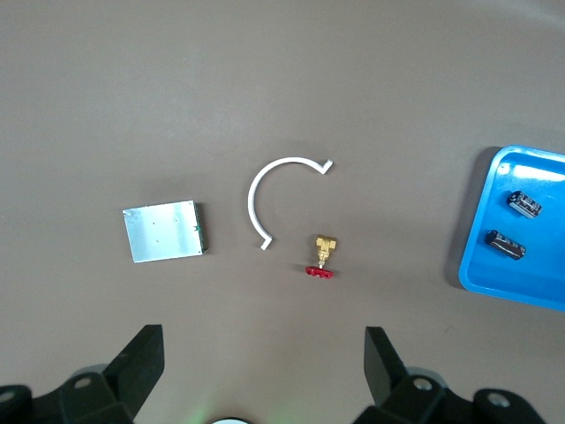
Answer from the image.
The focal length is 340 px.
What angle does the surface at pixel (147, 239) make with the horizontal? 1 deg.
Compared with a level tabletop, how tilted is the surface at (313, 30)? 0 deg.
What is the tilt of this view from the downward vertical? 9 deg.
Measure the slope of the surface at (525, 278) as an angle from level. 1 deg.
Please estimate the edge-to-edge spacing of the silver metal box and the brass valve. 20.2cm.
